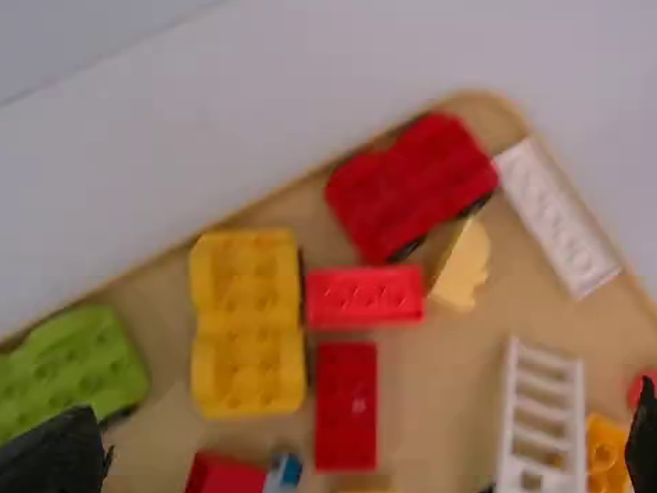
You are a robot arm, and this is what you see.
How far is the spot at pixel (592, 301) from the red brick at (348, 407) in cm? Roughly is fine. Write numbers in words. sixteen centimetres
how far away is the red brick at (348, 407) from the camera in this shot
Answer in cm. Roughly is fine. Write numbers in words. twenty-eight centimetres
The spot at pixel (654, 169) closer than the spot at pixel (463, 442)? no
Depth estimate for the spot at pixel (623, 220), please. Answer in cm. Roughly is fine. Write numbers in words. thirty-three centimetres
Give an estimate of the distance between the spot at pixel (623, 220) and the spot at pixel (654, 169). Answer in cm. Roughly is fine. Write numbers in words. four centimetres
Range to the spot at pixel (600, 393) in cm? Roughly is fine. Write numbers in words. thirty centimetres
